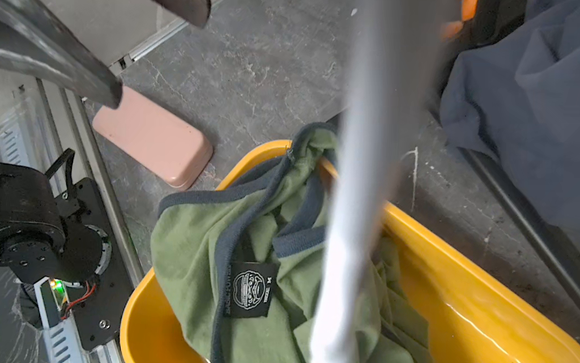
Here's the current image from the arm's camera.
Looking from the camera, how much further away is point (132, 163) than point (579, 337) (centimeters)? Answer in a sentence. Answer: The difference in camera distance, point (132, 163) minus point (579, 337), is 22.7 centimeters.
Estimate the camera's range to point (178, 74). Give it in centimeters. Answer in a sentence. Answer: The range from the camera to point (178, 74) is 55.5 centimeters.
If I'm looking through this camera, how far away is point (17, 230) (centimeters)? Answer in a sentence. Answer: The z-distance from the camera to point (17, 230) is 35.1 centimeters.
